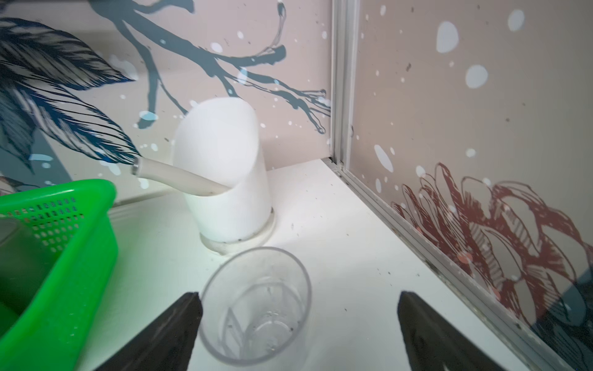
Along the gripper's pointing direction, the bright green basket near 62,211 lies ahead of the fingertips by 7.0 inches.
Aligning the TCP with the bright green basket near 62,211 requires a shift to the left.
